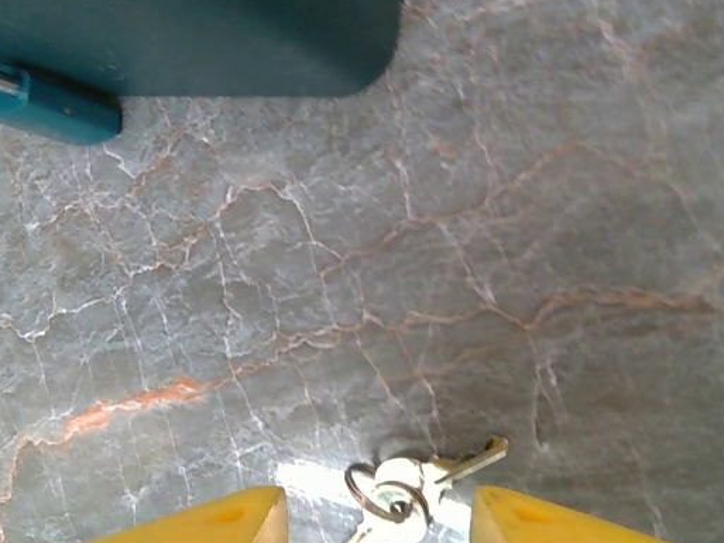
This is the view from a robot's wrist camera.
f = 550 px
How should I move, left or right, to get my gripper in line with the padlock located at (41, 107)?
=> left
How far in front of the end effector tip, along its axis, is the padlock located at (41, 107)? Measure in cm. Don't use digits.
=> six centimetres
fingertips to the key located at (415, 495) under 5.6 centimetres?
=> yes
vertical distance from gripper axis to the padlock located at (41, 107) (gripper frame)? Measure in cm. Don't use digits.
=> six centimetres up
